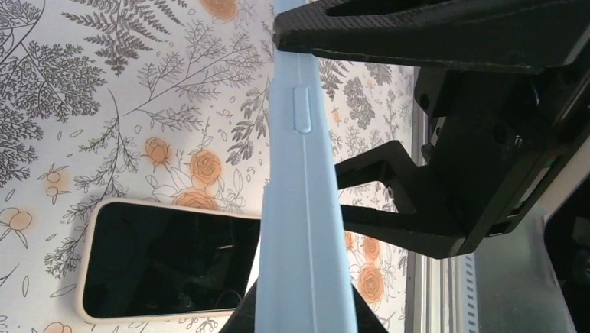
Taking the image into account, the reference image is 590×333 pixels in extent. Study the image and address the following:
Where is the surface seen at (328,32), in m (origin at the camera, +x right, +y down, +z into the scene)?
(0.009, -0.037, 0.090)

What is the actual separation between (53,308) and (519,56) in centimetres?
24.8

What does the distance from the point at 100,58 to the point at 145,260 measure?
0.151m

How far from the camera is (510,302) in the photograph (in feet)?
1.707

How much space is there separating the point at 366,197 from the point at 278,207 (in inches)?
13.25

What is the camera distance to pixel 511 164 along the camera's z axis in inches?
4.51

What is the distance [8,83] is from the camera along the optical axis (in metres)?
0.205

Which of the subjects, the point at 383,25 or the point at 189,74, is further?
the point at 189,74

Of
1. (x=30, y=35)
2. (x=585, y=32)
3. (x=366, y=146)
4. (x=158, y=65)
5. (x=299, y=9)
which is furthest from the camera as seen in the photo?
(x=366, y=146)

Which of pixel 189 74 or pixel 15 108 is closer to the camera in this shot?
pixel 15 108

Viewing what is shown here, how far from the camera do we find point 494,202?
0.127m

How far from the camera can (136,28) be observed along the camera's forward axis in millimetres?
268

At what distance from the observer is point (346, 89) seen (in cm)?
41.9

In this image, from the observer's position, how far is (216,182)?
10.74 inches

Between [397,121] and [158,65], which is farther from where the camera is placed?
[397,121]

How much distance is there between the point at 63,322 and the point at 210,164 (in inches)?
5.52

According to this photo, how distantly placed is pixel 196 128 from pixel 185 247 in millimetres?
99

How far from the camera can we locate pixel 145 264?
0.213 meters

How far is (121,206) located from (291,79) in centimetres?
17.8

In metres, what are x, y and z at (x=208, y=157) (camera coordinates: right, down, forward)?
(-0.071, -0.007, 0.275)

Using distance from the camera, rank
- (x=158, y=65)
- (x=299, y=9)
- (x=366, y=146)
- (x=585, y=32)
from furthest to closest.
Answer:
(x=366, y=146), (x=158, y=65), (x=299, y=9), (x=585, y=32)

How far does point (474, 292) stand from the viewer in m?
0.463

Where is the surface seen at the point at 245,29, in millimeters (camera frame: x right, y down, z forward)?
(-51, -141, 341)
